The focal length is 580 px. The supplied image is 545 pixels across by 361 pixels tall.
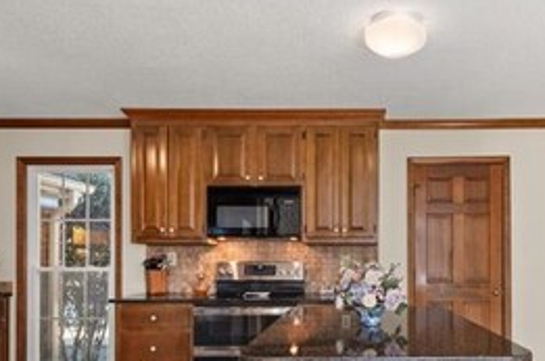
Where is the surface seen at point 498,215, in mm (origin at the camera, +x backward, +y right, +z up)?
(-4923, 1988, -316)

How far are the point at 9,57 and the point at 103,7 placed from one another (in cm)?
110

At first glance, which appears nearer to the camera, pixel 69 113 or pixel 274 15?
pixel 274 15

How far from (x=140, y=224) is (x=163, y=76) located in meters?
1.34

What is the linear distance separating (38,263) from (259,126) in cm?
237

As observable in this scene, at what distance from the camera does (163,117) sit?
16.3 ft

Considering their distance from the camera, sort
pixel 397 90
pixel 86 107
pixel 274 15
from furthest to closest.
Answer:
pixel 86 107 → pixel 397 90 → pixel 274 15

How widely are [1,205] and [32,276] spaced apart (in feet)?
2.21

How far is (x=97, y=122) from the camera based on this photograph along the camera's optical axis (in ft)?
17.7

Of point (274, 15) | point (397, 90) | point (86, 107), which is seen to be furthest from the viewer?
point (86, 107)

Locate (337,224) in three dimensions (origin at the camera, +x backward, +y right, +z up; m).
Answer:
(-4.74, 0.54, -0.37)

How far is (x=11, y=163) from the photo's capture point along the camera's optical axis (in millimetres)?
5484

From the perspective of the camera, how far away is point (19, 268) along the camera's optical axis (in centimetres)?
532

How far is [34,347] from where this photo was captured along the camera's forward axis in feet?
17.3

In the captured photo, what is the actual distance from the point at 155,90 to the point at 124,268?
1625 millimetres

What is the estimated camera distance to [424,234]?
498 centimetres

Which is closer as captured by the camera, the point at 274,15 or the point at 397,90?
the point at 274,15

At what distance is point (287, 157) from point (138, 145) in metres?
1.21

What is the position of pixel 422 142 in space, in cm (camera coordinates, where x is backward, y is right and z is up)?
(-510, 134, 31)

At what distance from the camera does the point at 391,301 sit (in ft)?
8.21

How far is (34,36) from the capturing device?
3.52 metres

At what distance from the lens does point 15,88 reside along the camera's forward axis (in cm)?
456

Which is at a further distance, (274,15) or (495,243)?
(495,243)
